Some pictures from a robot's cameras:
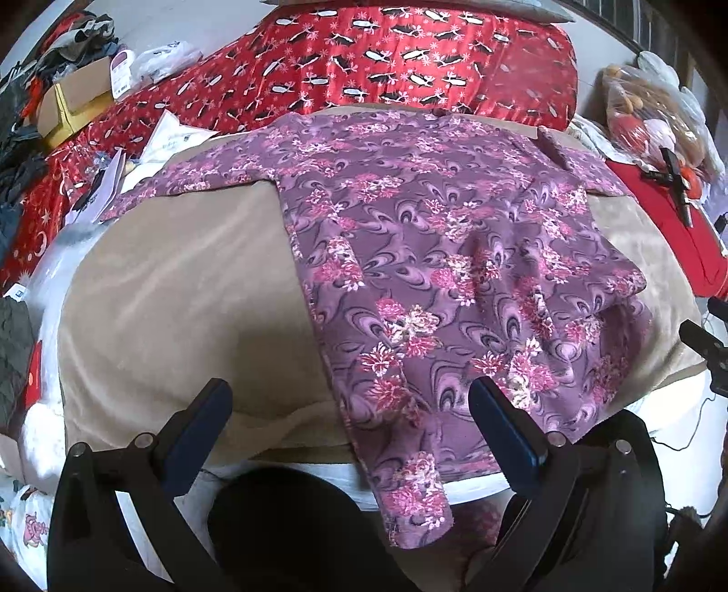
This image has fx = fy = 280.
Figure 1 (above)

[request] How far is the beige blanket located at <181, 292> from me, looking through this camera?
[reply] Approximately 23 centimeters.
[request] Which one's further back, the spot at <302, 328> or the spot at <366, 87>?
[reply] The spot at <366, 87>.
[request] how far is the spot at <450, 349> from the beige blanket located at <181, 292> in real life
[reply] Approximately 24 centimeters.
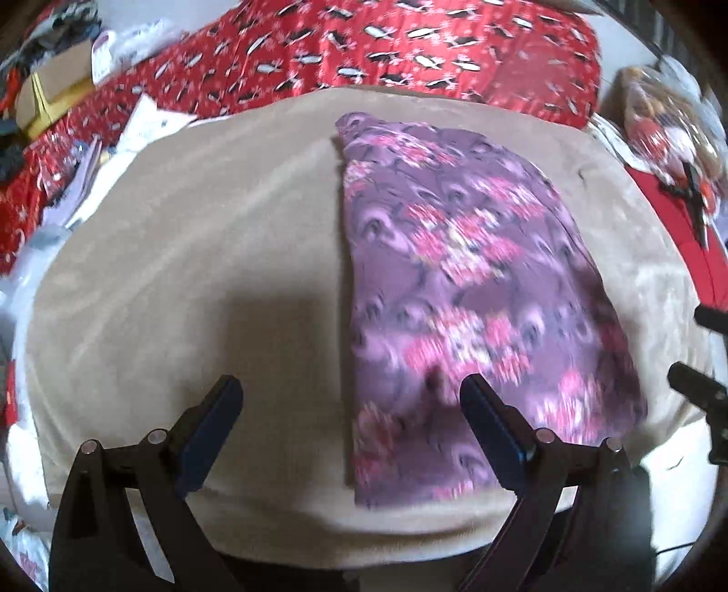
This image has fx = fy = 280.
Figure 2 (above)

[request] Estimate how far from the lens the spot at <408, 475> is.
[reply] Approximately 12 centimeters.
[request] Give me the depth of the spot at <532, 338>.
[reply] Approximately 14 centimeters.
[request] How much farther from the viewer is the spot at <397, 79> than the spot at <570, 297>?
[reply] Approximately 26 centimeters.
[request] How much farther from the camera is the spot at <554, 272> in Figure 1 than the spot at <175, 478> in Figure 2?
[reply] 17 centimeters.
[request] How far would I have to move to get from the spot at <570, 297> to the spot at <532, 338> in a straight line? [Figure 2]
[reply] Approximately 5 centimeters.
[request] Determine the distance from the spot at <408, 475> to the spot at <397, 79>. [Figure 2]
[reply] Approximately 59 centimeters.
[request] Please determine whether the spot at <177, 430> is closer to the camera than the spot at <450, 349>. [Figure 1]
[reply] Yep.
